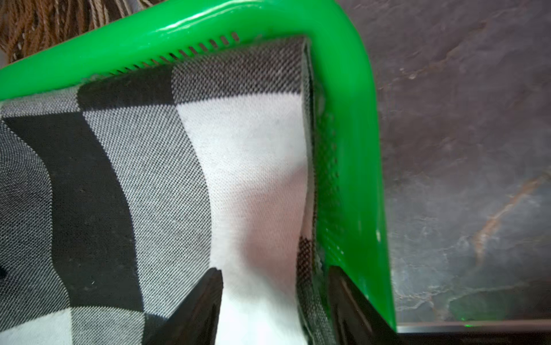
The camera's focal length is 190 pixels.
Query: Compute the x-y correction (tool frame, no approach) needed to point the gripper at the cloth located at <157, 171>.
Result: 81 mm to the left, 27 mm up
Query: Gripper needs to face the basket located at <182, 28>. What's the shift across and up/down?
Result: 52 mm to the left, 106 mm up
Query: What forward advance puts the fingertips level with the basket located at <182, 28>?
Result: 67 mm
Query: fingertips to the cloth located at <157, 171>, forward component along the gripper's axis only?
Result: 57 mm
